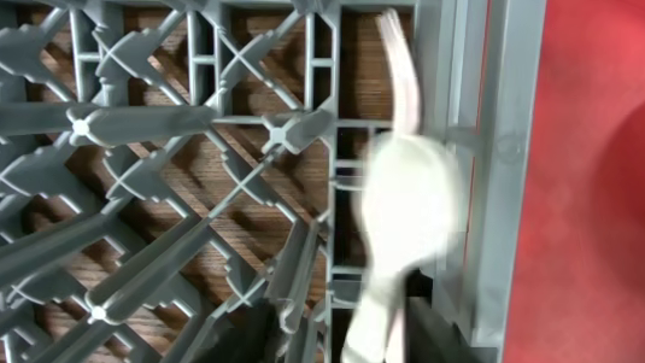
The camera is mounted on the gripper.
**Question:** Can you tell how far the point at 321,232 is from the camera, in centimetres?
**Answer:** 18.8

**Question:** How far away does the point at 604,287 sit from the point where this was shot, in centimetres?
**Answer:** 19.7

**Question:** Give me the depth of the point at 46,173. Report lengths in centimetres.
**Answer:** 19.8

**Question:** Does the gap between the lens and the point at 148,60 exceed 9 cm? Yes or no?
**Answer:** yes

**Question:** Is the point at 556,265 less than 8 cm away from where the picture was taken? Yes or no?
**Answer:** no

